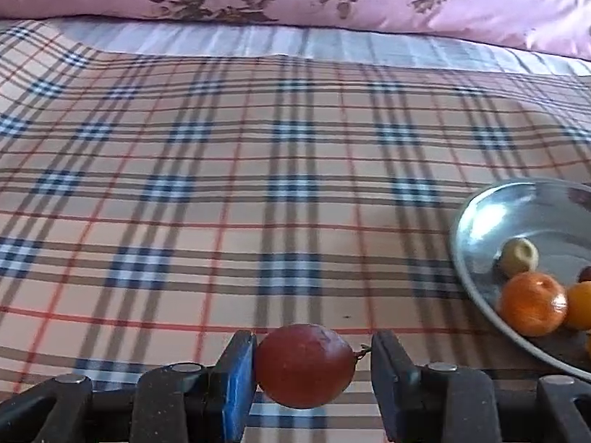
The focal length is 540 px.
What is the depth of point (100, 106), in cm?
55.2
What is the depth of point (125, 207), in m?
0.397
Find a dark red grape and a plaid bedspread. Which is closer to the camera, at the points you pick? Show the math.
Dark red grape: pixel (302, 364), depth ≈ 13.6 cm
Plaid bedspread: pixel (45, 204), depth ≈ 39.0 cm
Comparison: 13.6 < 39.0
Closer: dark red grape
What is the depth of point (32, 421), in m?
0.079
